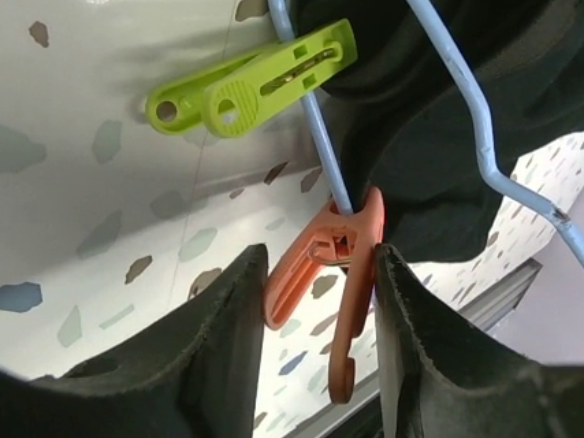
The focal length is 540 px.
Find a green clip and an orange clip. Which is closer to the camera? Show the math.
Green clip: at (241, 92), depth ≈ 11.5 cm
Orange clip: at (335, 240), depth ≈ 15.6 cm
Comparison: 11.5 < 15.6
Answer: green clip
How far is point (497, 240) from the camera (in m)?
0.442
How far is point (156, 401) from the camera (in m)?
0.047
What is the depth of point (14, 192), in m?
0.113
